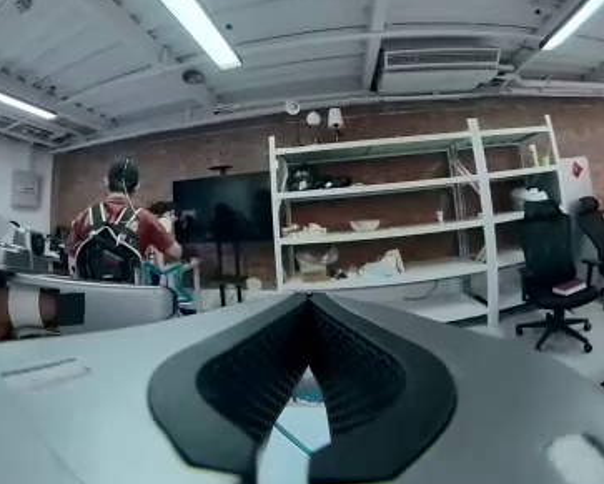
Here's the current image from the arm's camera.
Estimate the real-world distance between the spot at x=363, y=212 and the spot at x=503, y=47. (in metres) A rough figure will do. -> Just about 2.46 m.
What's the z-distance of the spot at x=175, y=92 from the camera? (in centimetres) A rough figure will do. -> Roughly 265 cm from the viewpoint.
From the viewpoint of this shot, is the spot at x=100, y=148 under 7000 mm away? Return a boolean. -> True
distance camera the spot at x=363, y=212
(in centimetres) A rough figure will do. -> Depth: 271 cm.
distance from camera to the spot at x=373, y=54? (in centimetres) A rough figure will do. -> Close to 183 cm.
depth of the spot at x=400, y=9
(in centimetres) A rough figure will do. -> It's roughly 140 cm from the lens.
